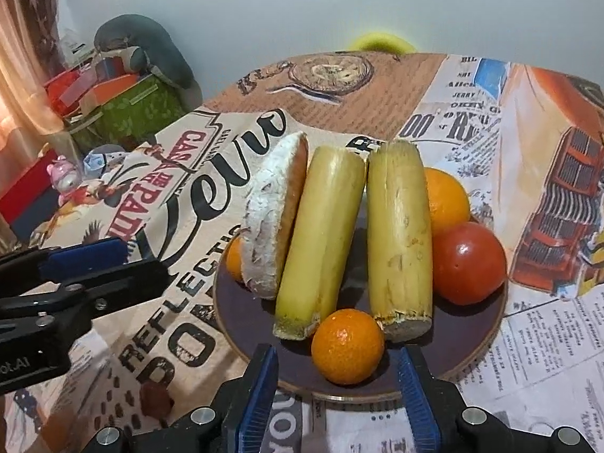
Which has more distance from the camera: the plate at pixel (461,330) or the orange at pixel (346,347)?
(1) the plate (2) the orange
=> 1
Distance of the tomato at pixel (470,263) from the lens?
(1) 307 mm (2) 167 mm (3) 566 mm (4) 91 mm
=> 2
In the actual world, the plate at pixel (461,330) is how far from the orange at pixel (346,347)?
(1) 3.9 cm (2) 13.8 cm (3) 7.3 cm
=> 3
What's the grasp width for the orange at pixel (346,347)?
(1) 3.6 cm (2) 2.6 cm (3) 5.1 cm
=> 1
